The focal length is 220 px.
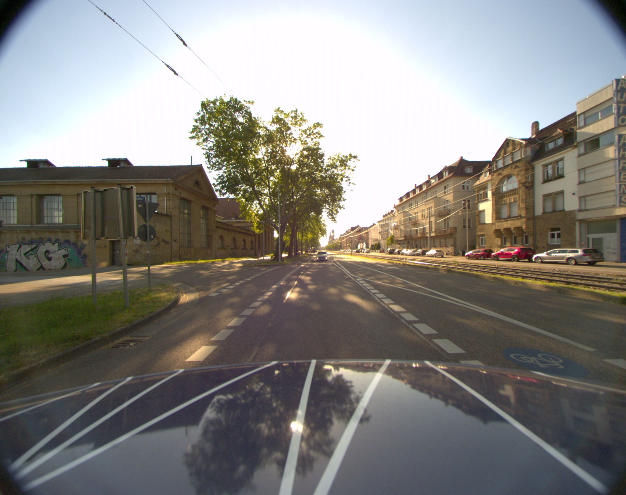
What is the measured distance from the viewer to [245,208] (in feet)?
120

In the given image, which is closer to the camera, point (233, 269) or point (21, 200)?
point (233, 269)

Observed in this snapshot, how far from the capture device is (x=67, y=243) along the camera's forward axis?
17.1 meters

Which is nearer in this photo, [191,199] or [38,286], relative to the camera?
[38,286]

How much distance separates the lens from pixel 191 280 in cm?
1091

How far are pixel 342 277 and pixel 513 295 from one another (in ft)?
22.8

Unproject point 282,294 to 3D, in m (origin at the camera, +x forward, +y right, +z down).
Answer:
(7.88, -1.12, 1.60)

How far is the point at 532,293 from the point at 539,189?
28.7 meters

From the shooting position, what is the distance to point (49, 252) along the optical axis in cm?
1715

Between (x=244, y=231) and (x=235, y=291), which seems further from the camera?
(x=244, y=231)

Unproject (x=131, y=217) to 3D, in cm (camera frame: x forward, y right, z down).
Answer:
(503, -417, -74)

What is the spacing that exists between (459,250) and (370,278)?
1588 inches

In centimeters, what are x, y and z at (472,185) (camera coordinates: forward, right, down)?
(4259, 3067, -1248)

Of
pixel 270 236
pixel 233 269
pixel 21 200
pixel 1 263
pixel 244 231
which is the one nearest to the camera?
pixel 233 269

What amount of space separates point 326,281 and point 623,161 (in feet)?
90.7

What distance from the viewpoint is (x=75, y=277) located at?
10471mm

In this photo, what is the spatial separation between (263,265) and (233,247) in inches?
810

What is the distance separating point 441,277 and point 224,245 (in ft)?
100

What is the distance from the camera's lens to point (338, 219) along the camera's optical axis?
37.9m

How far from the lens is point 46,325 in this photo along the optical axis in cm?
433

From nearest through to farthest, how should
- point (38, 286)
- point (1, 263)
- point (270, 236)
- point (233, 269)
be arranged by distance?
point (38, 286) < point (233, 269) < point (1, 263) < point (270, 236)

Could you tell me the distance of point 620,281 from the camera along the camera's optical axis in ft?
32.8

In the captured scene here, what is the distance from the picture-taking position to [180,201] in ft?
76.1
